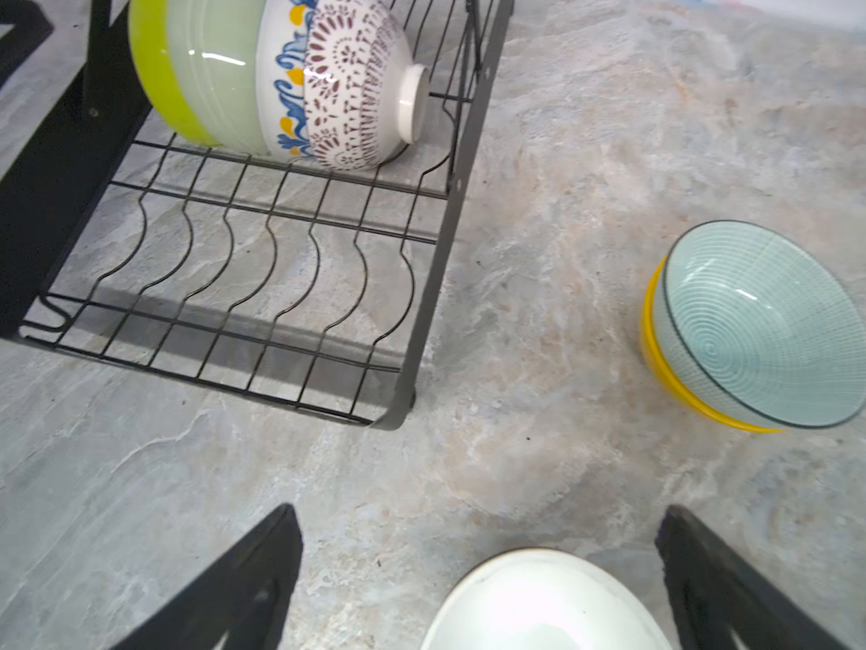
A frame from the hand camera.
**Tapping the yellow bowl at pixel (670, 376) on its left edge sends it which way, away from the centre or toward the centre of the image?
[A] toward the centre
[B] away from the centre**
B

**For the yellow bowl at pixel (670, 376) to come early in a sideways sweep across the picture, which side should the sweep start on, right or left?
[A] right
[B] left**
A

**Would the teal bowl at pixel (764, 328) appear on the left or right if this photo were shown mirrored?
[A] left
[B] right**
A

